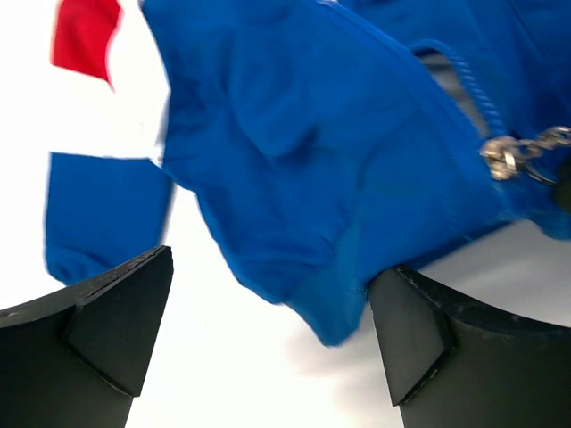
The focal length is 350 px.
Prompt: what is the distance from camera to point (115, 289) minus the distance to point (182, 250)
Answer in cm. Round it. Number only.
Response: -21

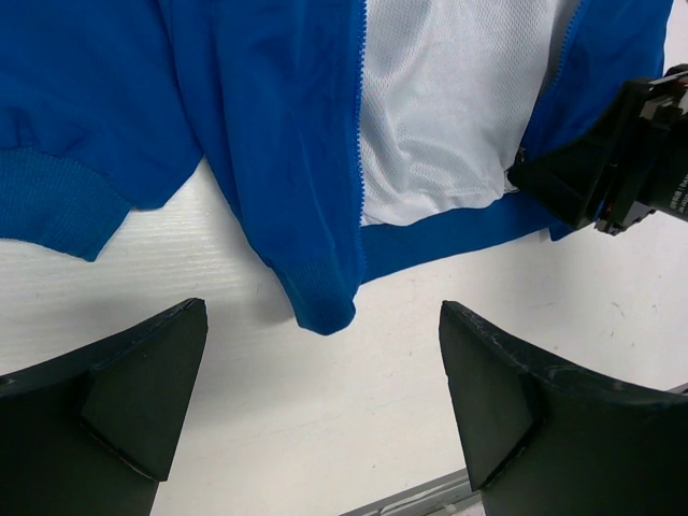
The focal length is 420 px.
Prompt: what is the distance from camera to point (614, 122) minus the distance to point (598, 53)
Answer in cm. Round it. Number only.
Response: -7

